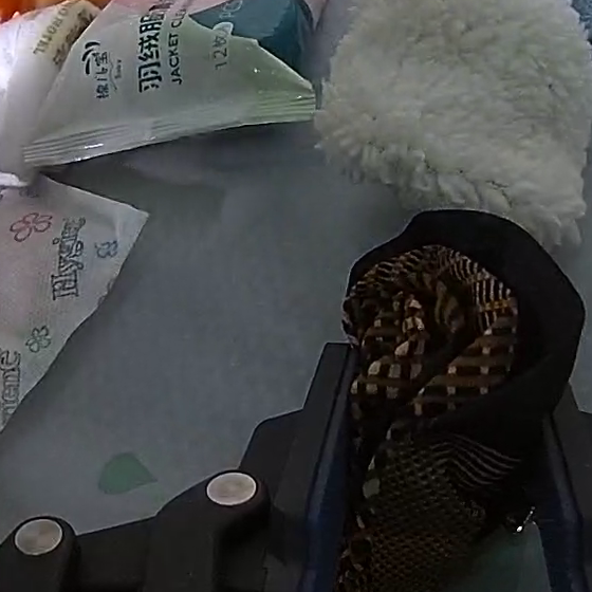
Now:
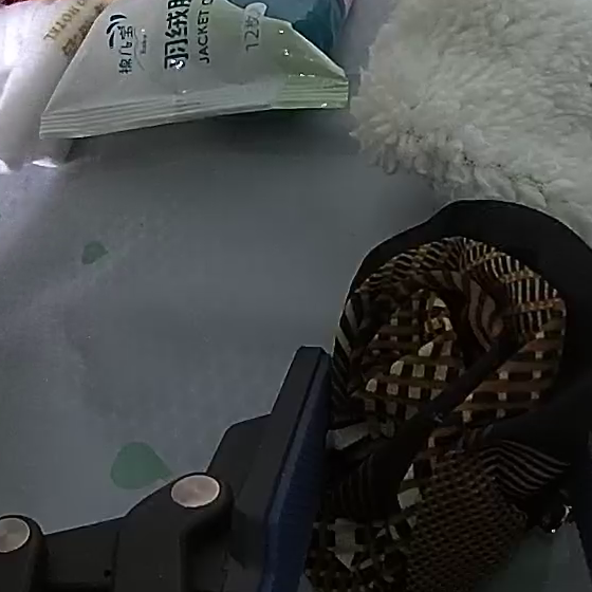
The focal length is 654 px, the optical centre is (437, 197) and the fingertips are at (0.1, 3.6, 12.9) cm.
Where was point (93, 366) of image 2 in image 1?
[82, 380]
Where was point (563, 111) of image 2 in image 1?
[524, 114]
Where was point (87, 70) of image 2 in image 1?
[65, 98]
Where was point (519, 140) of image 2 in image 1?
[480, 145]
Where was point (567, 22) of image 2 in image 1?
[523, 26]
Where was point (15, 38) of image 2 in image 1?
[3, 58]
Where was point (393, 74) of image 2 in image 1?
[354, 87]
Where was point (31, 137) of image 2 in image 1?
[20, 163]
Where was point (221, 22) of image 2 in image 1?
[190, 44]
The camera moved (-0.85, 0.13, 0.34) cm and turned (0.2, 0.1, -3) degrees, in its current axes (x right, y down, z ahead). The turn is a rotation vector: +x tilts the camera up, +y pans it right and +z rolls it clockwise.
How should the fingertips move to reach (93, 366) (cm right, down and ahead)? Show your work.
Same point in image 1: (82, 380)
Lens distortion: too large to triangulate
Estimated depth ≈ 13.7 cm
Right of the camera ≈ -8.2 cm
Down from the camera ≈ 4.0 cm
From the fingertips = (right, down, depth) - fingertips = (-8.2, 4.0, 13.7) - (0.1, 3.6, 12.9) = (-8.3, 0.4, 0.8) cm
Between the fingers? no
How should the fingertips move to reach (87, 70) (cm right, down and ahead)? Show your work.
Same point in image 1: (65, 98)
Lens distortion: too large to triangulate
Estimated depth ≈ 16.8 cm
Right of the camera ≈ -10.2 cm
Down from the camera ≈ -3.7 cm
From the fingertips = (right, down, depth) - fingertips = (-10.2, -3.7, 16.8) - (0.1, 3.6, 12.9) = (-10.3, -7.3, 3.9) cm
Between the fingers? no
